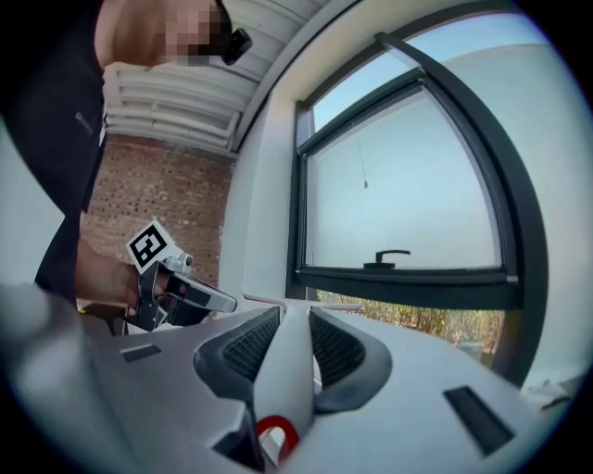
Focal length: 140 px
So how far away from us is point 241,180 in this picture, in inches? roughly 38.0 inches
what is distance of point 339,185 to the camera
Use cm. roughly 69.5 centimetres
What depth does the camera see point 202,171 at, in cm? roughly 149.0 centimetres
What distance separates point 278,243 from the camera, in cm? roughly 78.4 centimetres
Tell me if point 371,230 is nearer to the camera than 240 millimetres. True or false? false
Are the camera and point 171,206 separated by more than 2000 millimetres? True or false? false
